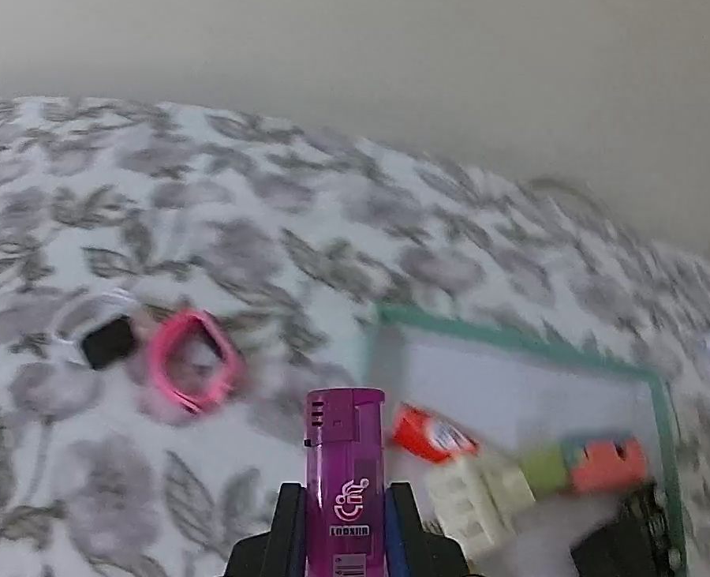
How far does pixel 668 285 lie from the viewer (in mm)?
451

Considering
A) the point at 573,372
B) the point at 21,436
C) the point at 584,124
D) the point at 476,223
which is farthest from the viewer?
the point at 584,124

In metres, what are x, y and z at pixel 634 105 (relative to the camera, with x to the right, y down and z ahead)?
(0.294, -0.208, 0.431)

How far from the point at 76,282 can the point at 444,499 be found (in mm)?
287

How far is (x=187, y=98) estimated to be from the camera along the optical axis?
498mm

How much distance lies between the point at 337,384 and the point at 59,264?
229 mm

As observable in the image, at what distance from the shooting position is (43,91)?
1.613ft

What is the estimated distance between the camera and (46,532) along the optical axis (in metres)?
0.20

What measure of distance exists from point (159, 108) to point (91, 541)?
422mm

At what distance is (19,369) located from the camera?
261 mm

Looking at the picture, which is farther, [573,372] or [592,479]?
[573,372]

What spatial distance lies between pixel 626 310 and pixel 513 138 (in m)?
0.21

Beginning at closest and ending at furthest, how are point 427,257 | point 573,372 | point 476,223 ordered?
point 573,372, point 427,257, point 476,223

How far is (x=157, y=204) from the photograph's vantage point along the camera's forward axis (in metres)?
0.37

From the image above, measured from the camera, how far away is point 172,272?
0.33m

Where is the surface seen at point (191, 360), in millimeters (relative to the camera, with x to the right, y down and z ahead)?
(-103, 43, 291)

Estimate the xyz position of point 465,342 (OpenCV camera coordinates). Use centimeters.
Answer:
(7.6, 3.5, 32.4)

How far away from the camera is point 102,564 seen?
20.1cm

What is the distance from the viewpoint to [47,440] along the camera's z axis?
0.777ft

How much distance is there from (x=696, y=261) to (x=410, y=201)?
38.2cm

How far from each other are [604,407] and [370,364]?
0.610 ft

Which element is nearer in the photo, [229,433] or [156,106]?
[229,433]

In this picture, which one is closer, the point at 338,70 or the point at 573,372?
the point at 573,372
